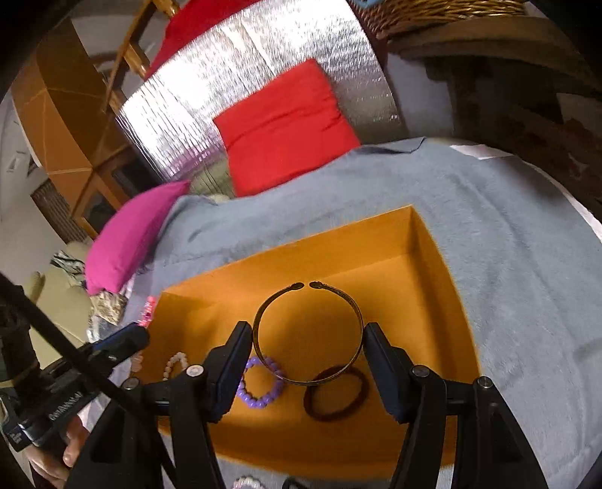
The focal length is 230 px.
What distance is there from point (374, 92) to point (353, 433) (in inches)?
33.81

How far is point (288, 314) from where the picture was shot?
249 mm

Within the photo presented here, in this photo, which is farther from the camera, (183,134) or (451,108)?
(183,134)

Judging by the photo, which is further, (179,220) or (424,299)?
(179,220)

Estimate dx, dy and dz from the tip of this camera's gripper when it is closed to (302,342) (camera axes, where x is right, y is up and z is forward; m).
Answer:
(-0.003, -0.039, 0.086)

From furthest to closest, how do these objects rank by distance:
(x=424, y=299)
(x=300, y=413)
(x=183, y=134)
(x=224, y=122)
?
(x=183, y=134)
(x=224, y=122)
(x=424, y=299)
(x=300, y=413)

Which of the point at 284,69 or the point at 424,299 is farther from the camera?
the point at 284,69

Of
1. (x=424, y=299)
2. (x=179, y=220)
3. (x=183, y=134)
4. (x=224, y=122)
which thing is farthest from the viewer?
(x=183, y=134)

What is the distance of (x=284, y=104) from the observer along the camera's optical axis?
1.876 ft

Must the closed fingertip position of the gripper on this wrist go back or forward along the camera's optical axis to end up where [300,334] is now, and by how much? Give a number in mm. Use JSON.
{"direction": "forward", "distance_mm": 94}

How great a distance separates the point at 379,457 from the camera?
11.5cm

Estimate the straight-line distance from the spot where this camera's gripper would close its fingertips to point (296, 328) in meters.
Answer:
0.11

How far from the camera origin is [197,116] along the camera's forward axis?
66.8 centimetres

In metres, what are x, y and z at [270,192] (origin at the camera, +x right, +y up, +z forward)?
(-0.082, 0.174, 0.534)

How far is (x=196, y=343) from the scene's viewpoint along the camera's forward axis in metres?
0.29

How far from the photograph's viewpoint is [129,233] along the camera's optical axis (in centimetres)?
46.1

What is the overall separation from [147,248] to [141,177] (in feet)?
1.95

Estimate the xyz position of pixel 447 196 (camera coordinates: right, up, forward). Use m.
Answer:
(0.187, 0.089, 0.250)

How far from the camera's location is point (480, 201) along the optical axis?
21.3cm

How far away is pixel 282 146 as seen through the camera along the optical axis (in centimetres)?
59.1

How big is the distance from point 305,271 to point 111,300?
2.288ft

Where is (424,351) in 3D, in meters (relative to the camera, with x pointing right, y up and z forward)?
(0.096, -0.069, 0.158)

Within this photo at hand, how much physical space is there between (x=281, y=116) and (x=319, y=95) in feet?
0.43

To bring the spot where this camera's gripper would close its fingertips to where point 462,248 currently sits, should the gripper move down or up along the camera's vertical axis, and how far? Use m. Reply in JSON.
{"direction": "up", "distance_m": 0.053}

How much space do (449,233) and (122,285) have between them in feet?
1.98

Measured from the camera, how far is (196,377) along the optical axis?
6.8 cm

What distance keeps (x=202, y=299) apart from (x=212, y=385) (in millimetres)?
277
